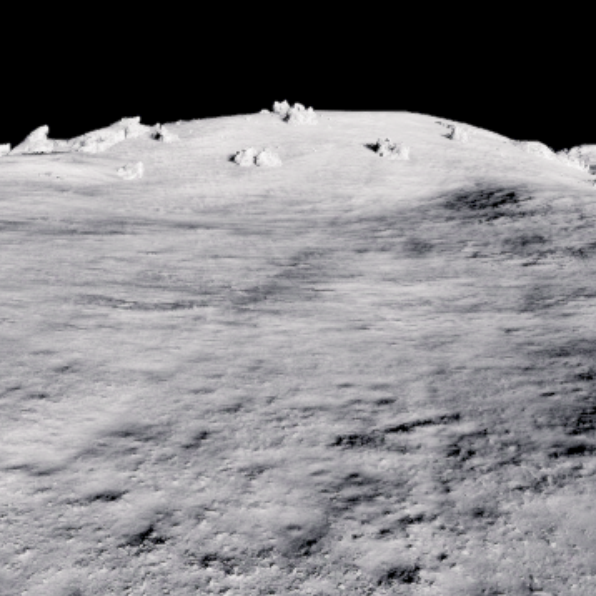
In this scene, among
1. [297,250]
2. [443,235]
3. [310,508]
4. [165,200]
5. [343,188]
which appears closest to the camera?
[310,508]

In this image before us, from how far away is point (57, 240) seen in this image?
84.6 ft

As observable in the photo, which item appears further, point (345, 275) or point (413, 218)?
point (413, 218)

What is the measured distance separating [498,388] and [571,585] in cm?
638

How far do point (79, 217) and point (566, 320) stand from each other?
30827 mm

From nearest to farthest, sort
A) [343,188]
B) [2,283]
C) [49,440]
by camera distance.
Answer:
[49,440] → [2,283] → [343,188]

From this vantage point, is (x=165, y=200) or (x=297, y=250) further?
(x=165, y=200)

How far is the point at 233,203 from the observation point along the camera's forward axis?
2419 inches

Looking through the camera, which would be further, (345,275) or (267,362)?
(345,275)

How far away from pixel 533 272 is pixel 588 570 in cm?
2193

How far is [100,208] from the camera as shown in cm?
4480

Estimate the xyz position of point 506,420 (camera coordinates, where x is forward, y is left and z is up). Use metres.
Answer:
(11.66, -4.08, -2.41)

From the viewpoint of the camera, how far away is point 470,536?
7.95 meters

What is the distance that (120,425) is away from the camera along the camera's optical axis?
9.79 m

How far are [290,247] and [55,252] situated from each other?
14.6 metres

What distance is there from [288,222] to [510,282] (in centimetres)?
2727

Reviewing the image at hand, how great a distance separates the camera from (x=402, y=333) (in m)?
17.2

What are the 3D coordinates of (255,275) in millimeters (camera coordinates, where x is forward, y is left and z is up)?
(23778, 1994, 1058)

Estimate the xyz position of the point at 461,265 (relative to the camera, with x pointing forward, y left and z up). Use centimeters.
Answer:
(2911, -821, 179)

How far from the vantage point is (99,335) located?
548 inches

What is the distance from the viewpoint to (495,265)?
29.3m

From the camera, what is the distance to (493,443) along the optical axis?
34.9ft

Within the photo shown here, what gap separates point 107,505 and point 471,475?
589 cm
